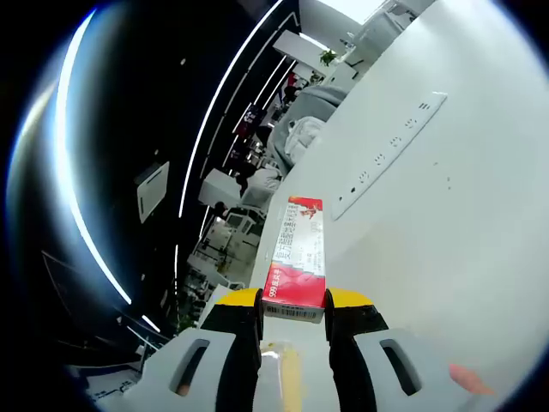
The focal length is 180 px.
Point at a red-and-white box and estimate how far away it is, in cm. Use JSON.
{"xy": [294, 291], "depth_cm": 10.6}
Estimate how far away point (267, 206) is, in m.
2.33
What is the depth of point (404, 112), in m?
0.25
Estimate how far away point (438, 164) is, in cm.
15.8
